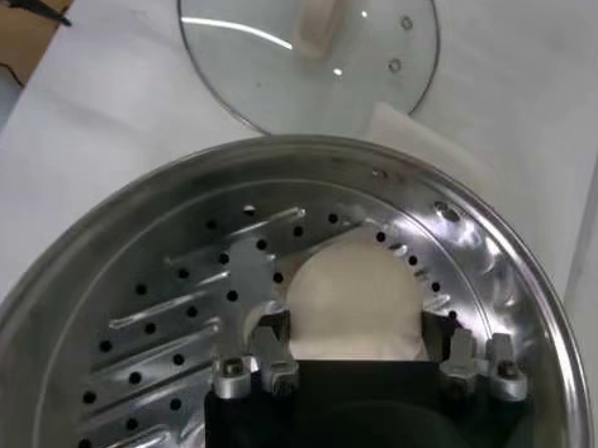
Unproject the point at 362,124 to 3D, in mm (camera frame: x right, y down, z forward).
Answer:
(69, -106, 436)

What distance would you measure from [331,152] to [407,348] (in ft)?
0.363

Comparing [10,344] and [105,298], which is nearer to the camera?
[10,344]

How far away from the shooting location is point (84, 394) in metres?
0.237

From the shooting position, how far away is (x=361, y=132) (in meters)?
0.435

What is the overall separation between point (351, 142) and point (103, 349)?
180 millimetres

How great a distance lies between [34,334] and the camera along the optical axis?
19.8 centimetres

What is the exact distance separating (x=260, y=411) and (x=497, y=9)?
21.11 inches

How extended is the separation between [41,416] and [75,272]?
0.242 ft

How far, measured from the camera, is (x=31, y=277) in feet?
0.591

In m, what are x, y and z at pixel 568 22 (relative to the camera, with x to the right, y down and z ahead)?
(0.346, -0.260, 0.499)

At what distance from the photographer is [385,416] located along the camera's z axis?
0.440 feet

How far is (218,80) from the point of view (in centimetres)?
41.8

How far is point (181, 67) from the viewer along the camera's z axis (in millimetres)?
415

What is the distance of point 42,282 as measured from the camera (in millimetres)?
183

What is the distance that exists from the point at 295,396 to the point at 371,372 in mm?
31

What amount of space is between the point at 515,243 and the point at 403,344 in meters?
0.080

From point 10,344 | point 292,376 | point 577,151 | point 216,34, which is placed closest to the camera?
point 292,376

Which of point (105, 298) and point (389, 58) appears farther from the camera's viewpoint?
point (389, 58)

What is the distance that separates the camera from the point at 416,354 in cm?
21.7

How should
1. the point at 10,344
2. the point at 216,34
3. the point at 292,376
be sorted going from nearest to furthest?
1. the point at 292,376
2. the point at 10,344
3. the point at 216,34

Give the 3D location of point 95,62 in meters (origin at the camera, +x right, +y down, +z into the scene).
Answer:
(-0.188, -0.151, 0.404)

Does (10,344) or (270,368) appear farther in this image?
(10,344)
